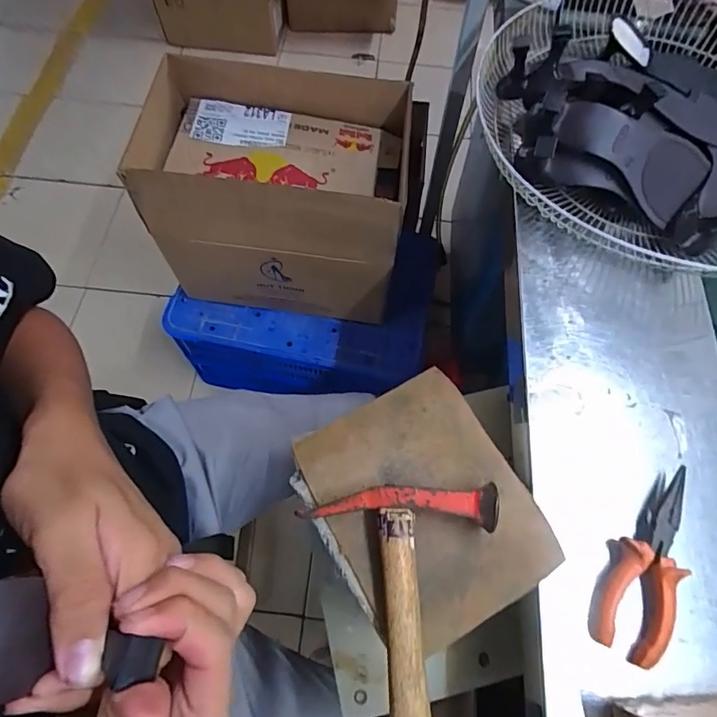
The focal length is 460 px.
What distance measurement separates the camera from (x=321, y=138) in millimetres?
871

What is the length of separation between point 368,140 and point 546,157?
0.496m

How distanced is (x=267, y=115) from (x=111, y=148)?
140.8 centimetres

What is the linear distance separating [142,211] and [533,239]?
648 mm

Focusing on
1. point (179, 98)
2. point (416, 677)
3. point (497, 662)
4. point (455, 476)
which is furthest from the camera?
point (179, 98)

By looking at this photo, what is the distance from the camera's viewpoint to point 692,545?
0.383 meters

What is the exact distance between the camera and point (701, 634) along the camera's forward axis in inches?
14.08

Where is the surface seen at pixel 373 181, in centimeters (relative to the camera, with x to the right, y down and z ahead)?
(2.8, -33.0, 85.7)

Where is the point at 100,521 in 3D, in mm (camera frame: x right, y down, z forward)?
(-114, 72, 202)

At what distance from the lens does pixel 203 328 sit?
3.339ft

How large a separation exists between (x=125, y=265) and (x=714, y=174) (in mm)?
1835

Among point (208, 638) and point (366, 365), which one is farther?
point (366, 365)

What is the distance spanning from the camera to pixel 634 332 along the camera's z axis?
471 mm

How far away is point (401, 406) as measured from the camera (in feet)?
1.304

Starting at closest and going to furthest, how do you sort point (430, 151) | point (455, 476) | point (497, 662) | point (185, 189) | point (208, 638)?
point (208, 638), point (455, 476), point (497, 662), point (185, 189), point (430, 151)

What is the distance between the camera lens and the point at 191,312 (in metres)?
1.041

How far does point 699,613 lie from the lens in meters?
0.363

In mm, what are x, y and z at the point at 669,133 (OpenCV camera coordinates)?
(318, -230, 468)

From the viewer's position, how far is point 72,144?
6.284 ft

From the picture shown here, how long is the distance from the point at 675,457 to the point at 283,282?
718mm

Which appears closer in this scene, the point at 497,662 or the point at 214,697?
the point at 214,697

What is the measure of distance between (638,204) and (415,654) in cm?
48.4

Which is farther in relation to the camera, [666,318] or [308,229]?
[308,229]
